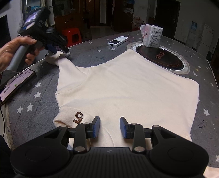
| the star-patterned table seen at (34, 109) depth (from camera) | 0.181 metres. |
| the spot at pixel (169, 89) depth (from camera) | 0.226 metres. |
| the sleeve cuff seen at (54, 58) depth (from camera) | 0.300 metres. |
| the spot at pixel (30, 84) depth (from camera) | 0.239 metres. |
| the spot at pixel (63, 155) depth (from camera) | 0.047 metres. |
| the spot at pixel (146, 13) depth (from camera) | 2.766 metres. |
